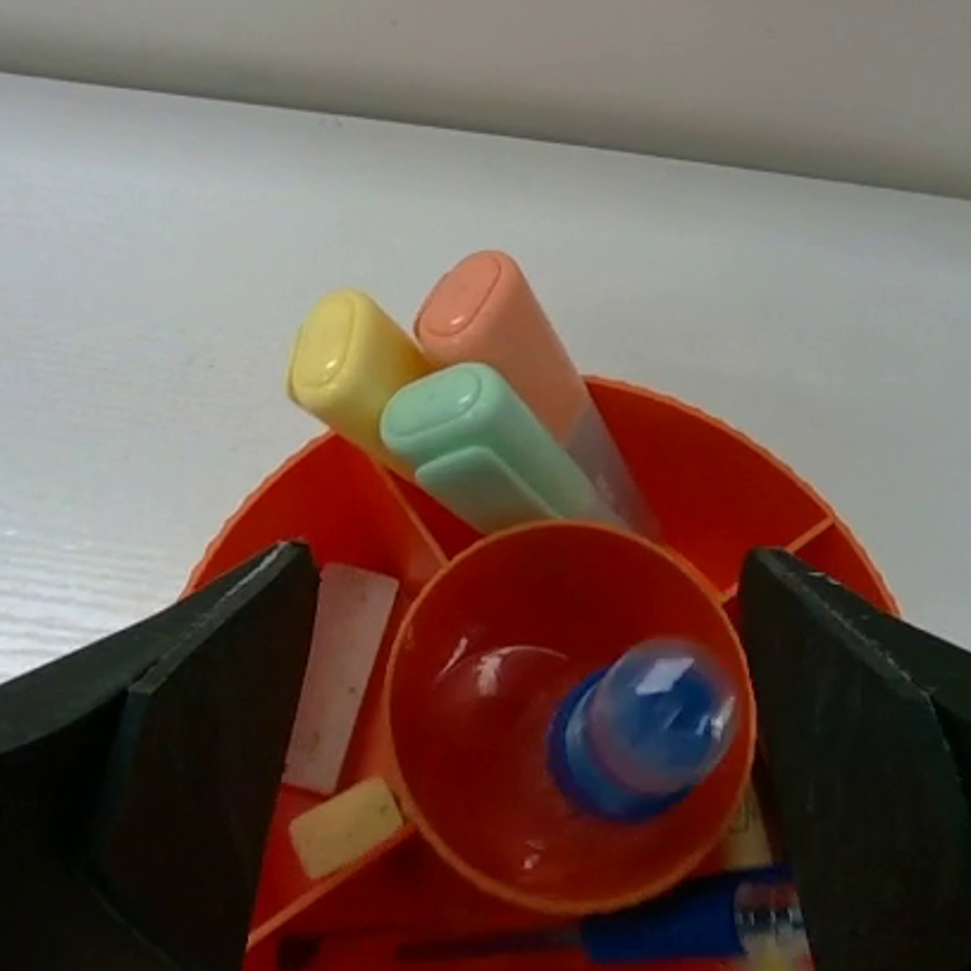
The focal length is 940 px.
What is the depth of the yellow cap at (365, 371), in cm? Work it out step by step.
Physical size ~ 2.1 cm
Edges: (327, 426), (398, 327)
Apparent size = sqrt((398 - 327)**2 + (426 - 327)**2) = 122 px
Depth = focal length * physical size / apparent size = 940 * 2.1 / 122 = 16.2 cm
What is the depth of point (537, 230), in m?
0.34
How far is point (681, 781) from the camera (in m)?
0.14
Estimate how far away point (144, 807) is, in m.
0.09
